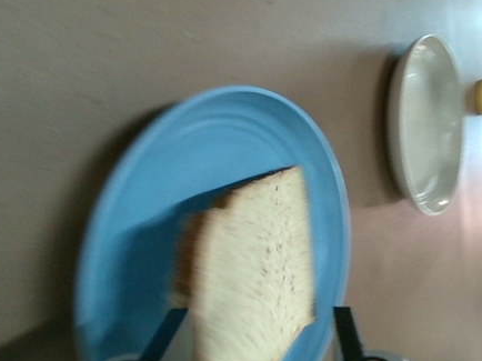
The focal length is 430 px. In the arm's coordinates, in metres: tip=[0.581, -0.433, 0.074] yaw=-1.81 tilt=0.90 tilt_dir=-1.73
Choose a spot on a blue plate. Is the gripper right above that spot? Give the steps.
Blue plate: at (228, 134)
Going straight down, the gripper lands at: (212, 313)
Gap right in the picture ~ 0.058 m
Gap up in the picture ~ 0.079 m
Picture right, in the arm's axes = (cos(yaw), sin(yaw)) = (cos(-1.81), sin(-1.81)) = (-0.237, -0.972)
Picture up, in the arm's axes = (-sin(yaw), cos(yaw)) = (0.972, -0.237)
Move = gap right * picture right + gap up * picture up = 0.058 * (-0.237, -0.972) + 0.079 * (0.972, -0.237) = (0.063, -0.075) m
Target = tip + move = (0.581, -0.433) + (0.063, -0.075) = (0.644, -0.508) m
Length of the move = sqrt(0.063**2 + (-0.075)**2) = 0.098 m
Lined up (within 0.02 m)? 0.098 >= 0.02, so no
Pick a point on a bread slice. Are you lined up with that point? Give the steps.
Bread slice: at (245, 262)
Going straight down, the gripper lands at: (212, 313)
Gap right in the picture ~ 0.024 m
Gap up in the picture ~ 0.016 m
Picture right, in the arm's axes = (cos(yaw), sin(yaw)) = (cos(-1.81), sin(-1.81)) = (-0.237, -0.972)
Picture up, in the arm's axes = (-sin(yaw), cos(yaw)) = (0.972, -0.237)
Move = gap right * picture right + gap up * picture up = 0.024 * (-0.237, -0.972) + 0.016 * (0.972, -0.237) = (0.010, -0.027) m
Target = tip + move = (0.581, -0.433) + (0.010, -0.027) = (0.591, -0.460) m
Length of the move = sqrt(0.010**2 + (-0.027)**2) = 0.029 m
Lined up (within 0.02 m)? 0.029 >= 0.02, so no
